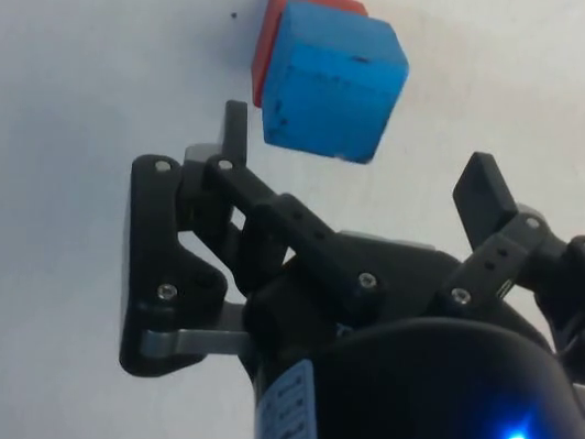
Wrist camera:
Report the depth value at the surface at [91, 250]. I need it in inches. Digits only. 17.7
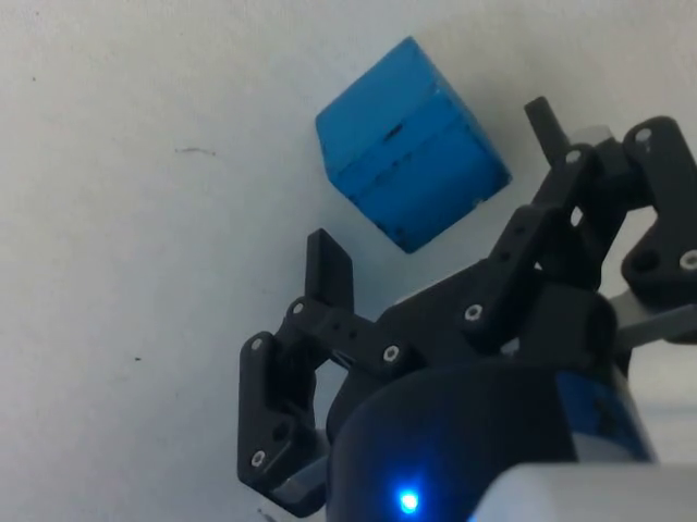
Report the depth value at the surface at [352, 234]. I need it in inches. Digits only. 12.2
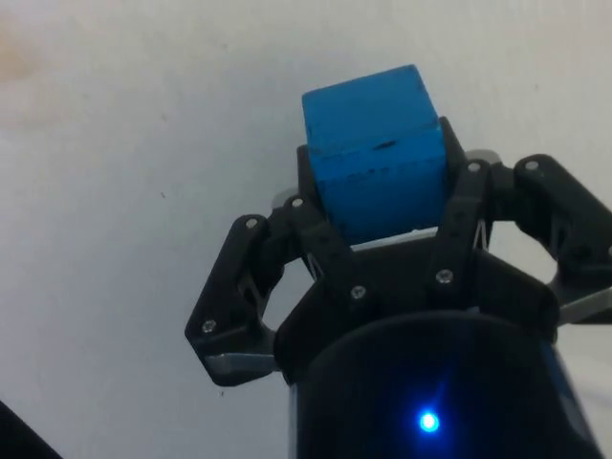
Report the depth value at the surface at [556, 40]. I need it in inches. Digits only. 16.1
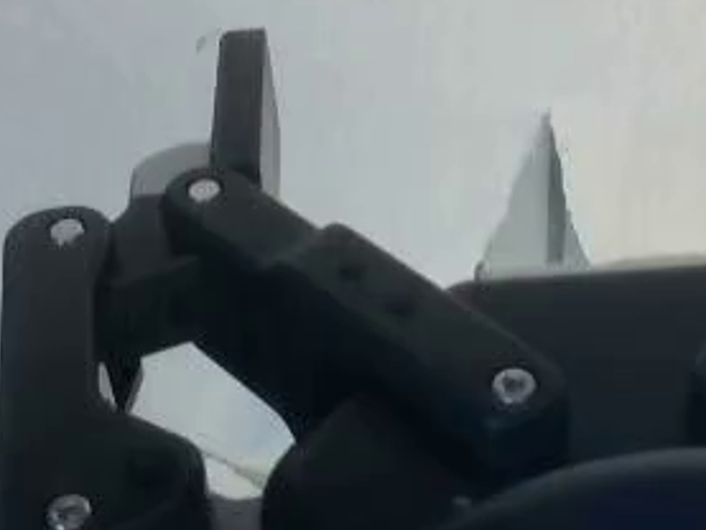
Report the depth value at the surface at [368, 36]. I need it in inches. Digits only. 26.1
